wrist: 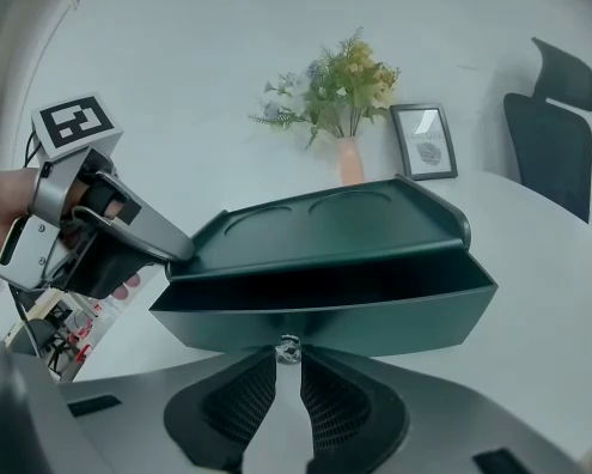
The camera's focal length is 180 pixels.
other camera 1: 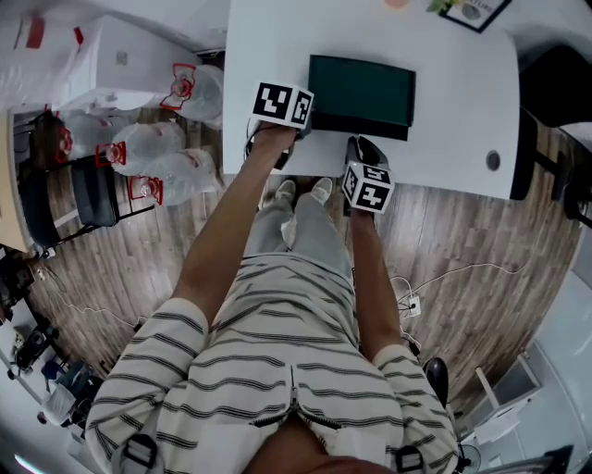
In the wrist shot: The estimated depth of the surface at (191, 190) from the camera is 56.7 centimeters.
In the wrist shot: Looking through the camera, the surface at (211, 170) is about 52.8 centimeters away.
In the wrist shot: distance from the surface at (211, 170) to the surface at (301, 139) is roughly 28.6 centimeters
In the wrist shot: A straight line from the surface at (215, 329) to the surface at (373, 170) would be 51.2 centimeters long.
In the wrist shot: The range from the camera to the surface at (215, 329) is 12.2 centimeters.
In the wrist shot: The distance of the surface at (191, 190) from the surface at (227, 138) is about 22.2 centimeters.
